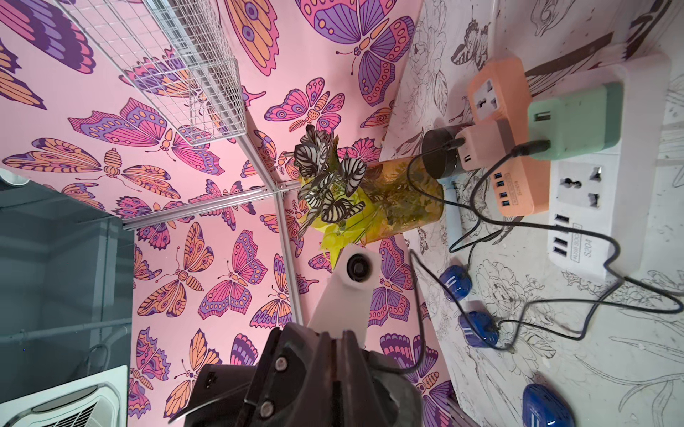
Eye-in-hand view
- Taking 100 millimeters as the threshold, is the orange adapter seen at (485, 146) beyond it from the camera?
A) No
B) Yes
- B
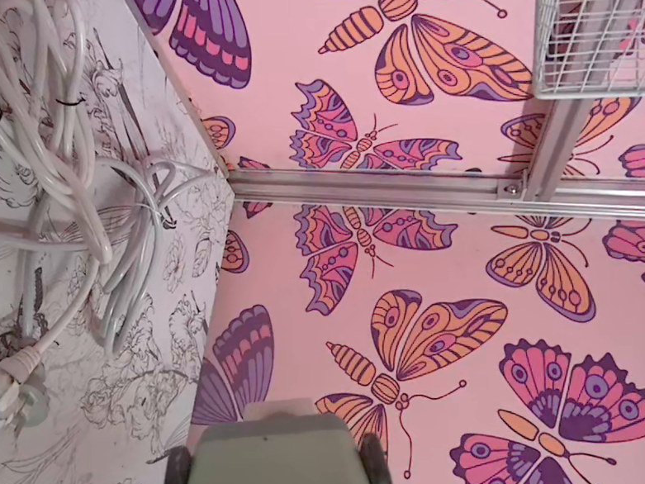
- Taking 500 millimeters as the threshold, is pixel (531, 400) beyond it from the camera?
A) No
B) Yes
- B
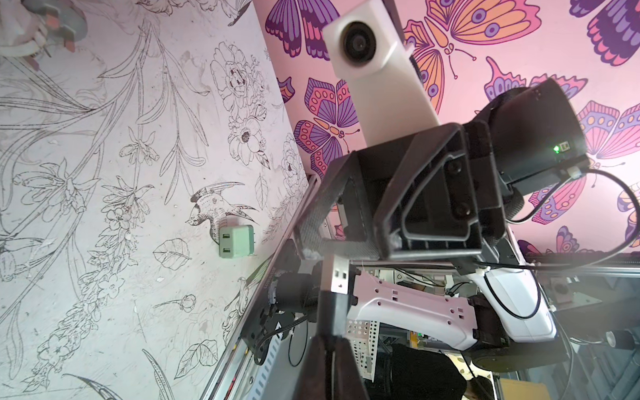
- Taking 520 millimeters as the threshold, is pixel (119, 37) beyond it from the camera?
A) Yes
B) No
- B
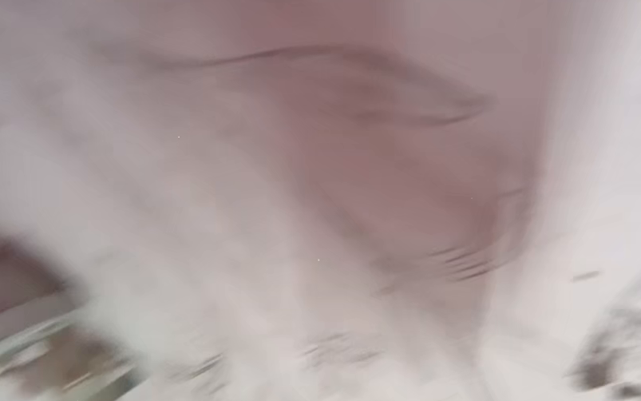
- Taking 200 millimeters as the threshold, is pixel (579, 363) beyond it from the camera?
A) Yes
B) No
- B
